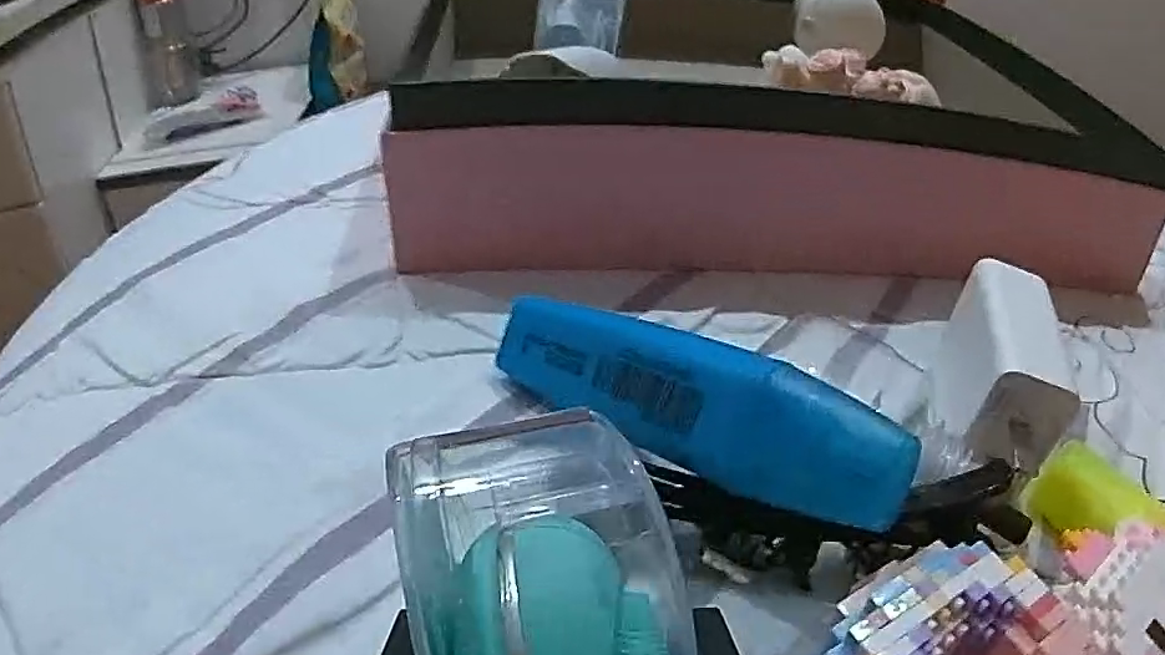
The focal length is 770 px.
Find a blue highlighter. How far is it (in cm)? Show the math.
Pixel: (725, 414)
Edge pixels: (688, 469), (729, 345)
Size in pixels = √((729 - 688)² + (469 - 345)²) = 131 px
Actual size ≈ 2.5 cm
Depth = focal length × actual size / size in pixels = 770 × 2.5 / 131 = 14.7 cm
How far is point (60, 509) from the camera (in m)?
0.149
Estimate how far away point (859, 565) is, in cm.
14.1
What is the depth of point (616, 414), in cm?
15.5
